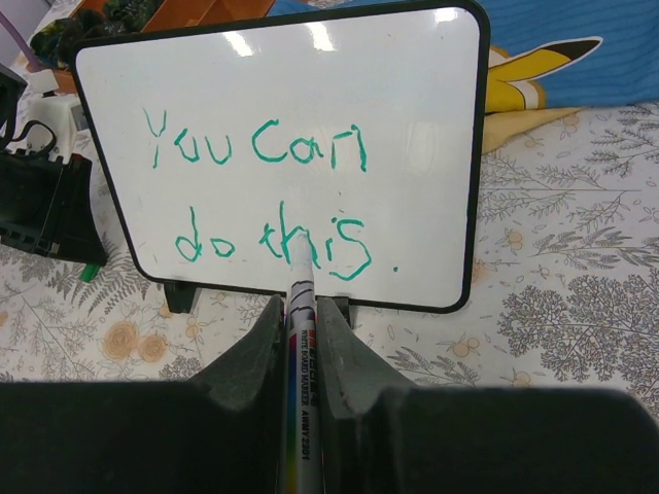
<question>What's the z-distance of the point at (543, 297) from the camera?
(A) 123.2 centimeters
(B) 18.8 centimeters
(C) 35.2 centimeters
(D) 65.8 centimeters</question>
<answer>C</answer>
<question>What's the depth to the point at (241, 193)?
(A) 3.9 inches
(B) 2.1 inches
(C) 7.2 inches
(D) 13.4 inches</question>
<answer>D</answer>
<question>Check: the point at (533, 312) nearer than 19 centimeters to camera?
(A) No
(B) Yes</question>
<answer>A</answer>
